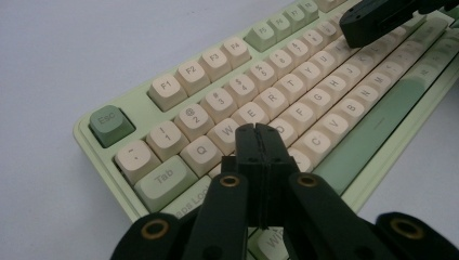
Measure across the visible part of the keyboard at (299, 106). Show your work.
True size ~ 23.8 cm
Edges: (83, 116), (439, 100)
Size in pixels = sqrt((439 - 83)**2 + (116 - 100)**2) = 356 px
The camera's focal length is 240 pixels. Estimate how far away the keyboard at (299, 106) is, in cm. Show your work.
Depth = focal length * true size / size in pixels = 240 * 23.8 / 356 = 16.0 cm
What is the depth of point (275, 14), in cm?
18.7
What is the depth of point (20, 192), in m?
0.140
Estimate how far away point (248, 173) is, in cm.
7.4
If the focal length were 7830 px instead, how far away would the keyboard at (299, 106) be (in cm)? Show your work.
Depth = focal length * true size / size in pixels = 7830 * 23.8 / 356 = 523.5 cm
